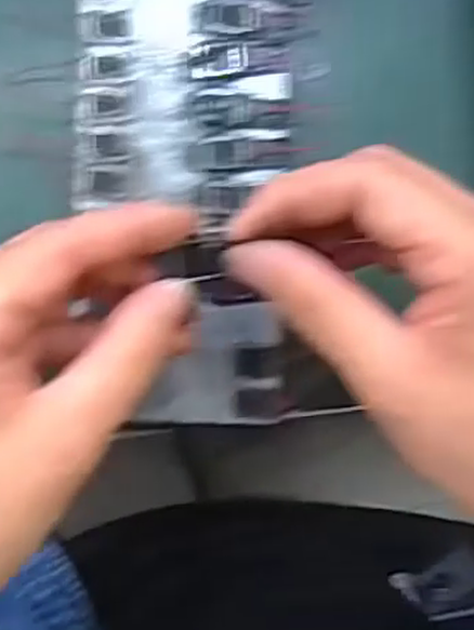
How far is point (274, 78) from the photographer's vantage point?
1.023ft

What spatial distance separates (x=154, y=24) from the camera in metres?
0.31

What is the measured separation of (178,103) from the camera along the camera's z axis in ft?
1.01

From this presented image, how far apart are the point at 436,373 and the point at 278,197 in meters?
0.07

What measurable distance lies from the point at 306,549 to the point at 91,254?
0.27 m

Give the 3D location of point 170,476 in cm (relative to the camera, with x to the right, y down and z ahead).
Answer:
(-4.1, 9.7, 48.2)

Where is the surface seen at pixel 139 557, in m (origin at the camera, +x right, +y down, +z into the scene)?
(-0.054, 0.131, 0.435)

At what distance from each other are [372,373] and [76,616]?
0.807 feet

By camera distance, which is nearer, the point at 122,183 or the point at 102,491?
the point at 122,183

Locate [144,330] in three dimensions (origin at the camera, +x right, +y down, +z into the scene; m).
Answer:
(-0.027, 0.004, 0.232)

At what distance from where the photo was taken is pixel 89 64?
30.4cm

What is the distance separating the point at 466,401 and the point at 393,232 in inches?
1.98

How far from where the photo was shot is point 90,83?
30.4cm

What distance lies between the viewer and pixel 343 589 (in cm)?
42.7

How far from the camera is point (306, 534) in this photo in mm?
440

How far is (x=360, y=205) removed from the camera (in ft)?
0.72

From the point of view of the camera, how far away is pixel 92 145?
30.5 cm

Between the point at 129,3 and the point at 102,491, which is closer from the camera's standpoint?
the point at 129,3

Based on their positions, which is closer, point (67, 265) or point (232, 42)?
point (67, 265)

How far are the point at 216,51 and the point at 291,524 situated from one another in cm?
25.9

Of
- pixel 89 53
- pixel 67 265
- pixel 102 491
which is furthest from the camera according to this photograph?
pixel 102 491

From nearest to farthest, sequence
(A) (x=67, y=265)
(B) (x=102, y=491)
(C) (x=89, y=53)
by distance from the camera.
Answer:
(A) (x=67, y=265), (C) (x=89, y=53), (B) (x=102, y=491)

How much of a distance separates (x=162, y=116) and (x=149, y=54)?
0.03 m
